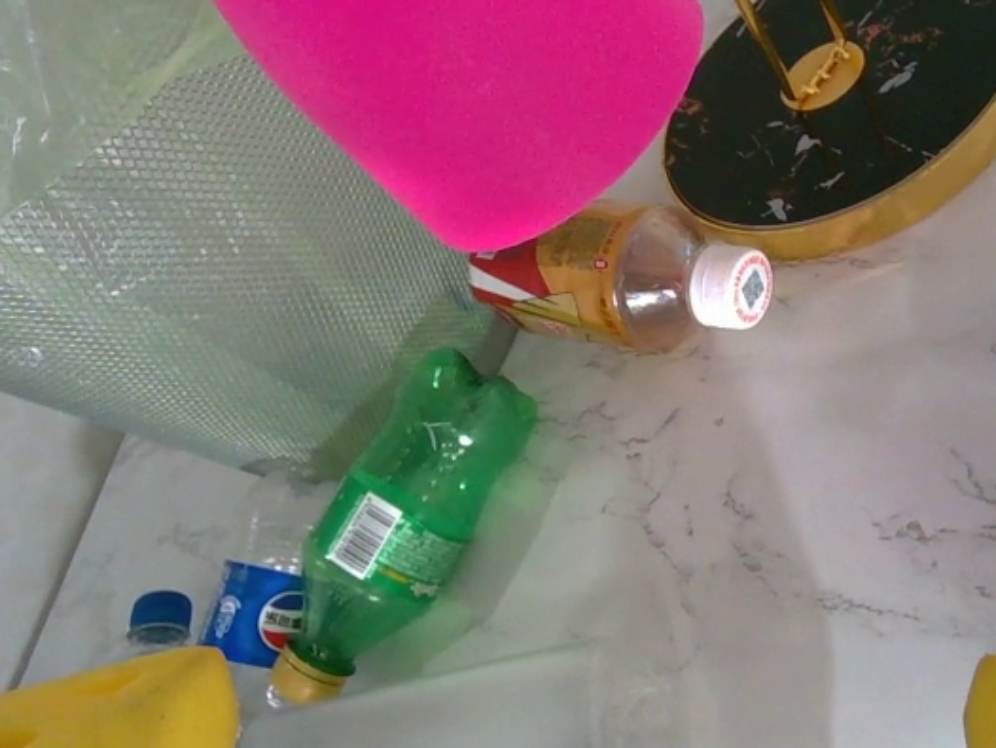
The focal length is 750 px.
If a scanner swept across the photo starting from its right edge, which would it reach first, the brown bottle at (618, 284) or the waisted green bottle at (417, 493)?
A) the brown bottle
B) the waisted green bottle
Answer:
A
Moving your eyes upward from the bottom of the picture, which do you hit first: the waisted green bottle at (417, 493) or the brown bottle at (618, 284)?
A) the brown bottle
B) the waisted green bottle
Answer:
B
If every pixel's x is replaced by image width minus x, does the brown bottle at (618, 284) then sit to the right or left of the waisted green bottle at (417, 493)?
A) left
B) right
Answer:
A
